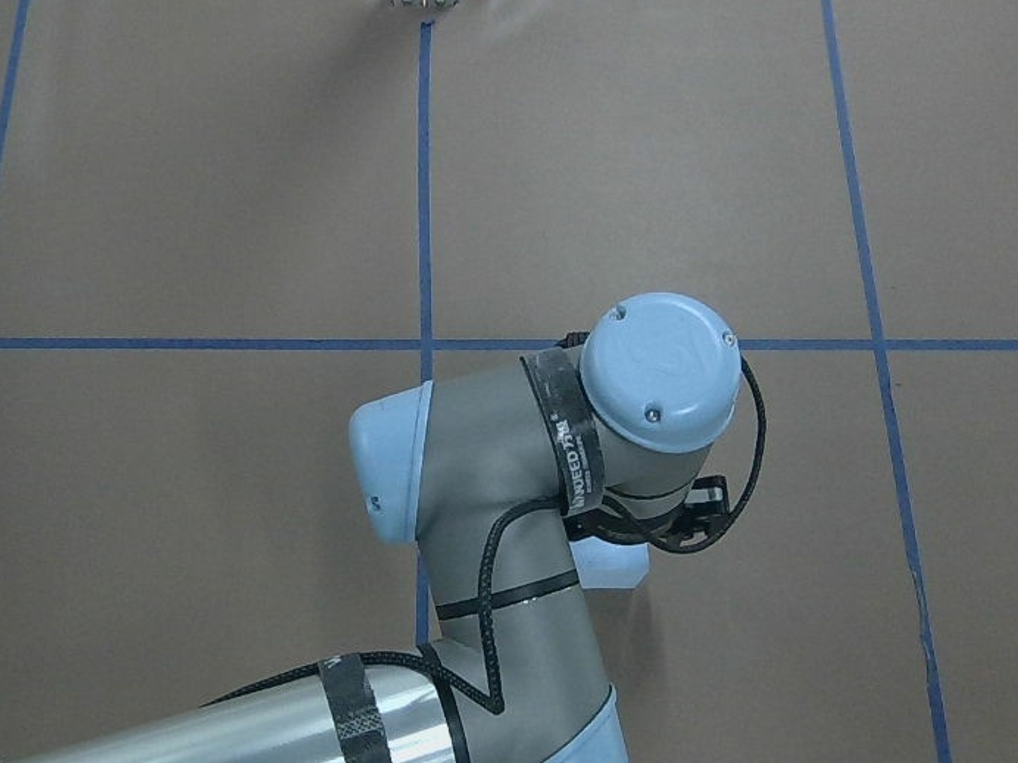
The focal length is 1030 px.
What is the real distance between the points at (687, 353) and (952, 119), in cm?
68.5
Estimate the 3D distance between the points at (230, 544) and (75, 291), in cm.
27.9
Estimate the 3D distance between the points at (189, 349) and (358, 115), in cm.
28.6
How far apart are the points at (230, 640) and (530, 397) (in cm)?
40.8
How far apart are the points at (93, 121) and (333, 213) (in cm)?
25.2
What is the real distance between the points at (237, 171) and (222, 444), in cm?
27.9
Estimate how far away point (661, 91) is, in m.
0.993
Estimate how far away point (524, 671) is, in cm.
49.0
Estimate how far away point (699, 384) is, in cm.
47.9
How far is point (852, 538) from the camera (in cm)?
84.1
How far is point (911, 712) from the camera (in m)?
0.791
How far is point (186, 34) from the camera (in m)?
1.020
